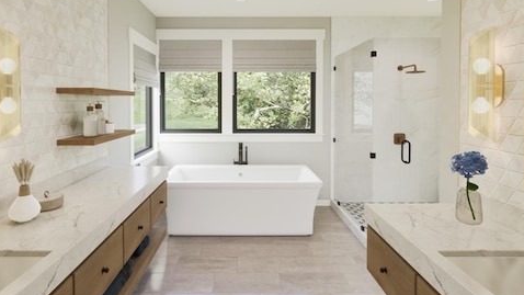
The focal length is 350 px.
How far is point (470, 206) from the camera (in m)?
1.548
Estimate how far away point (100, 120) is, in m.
2.623
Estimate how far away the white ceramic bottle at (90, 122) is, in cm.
250.2
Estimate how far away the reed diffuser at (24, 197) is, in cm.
159.1
